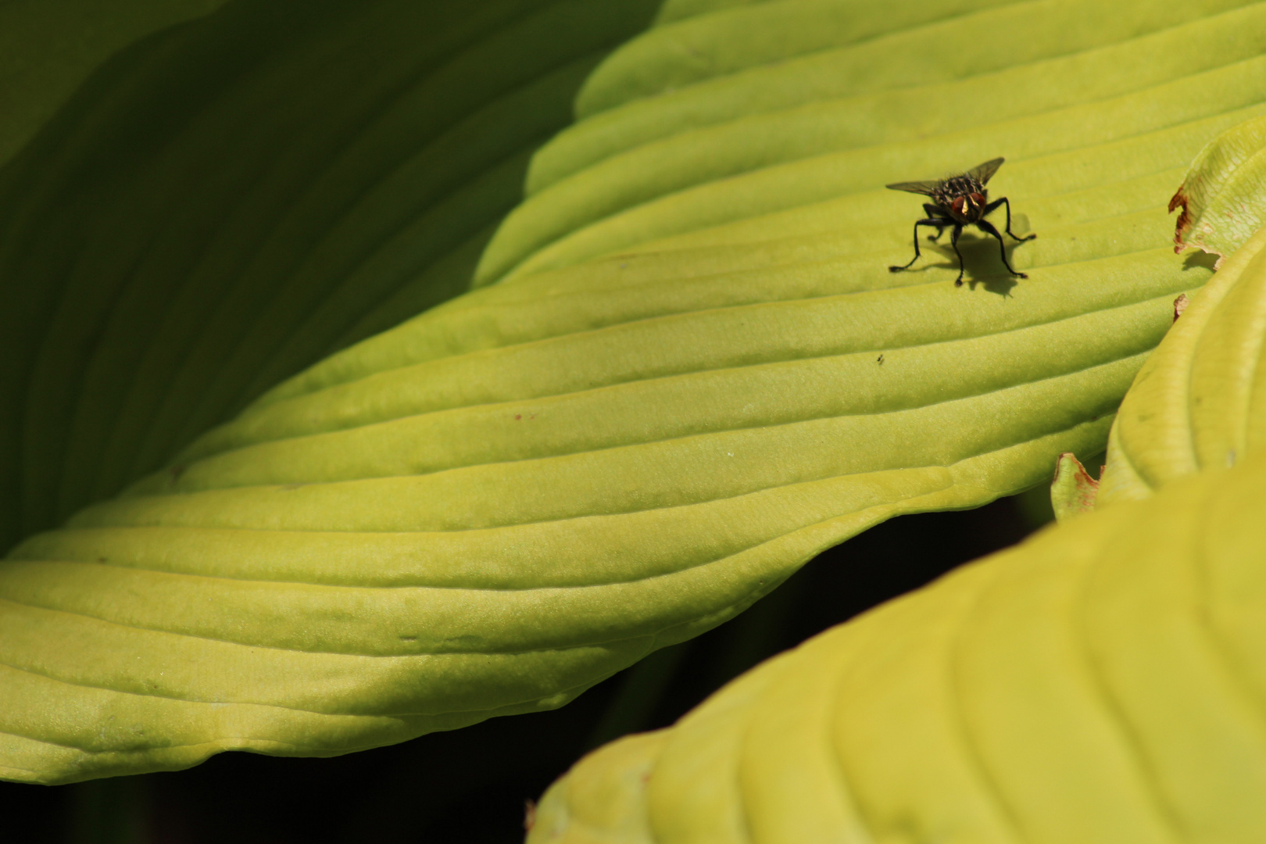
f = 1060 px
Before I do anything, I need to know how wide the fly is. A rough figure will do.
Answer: 13 mm
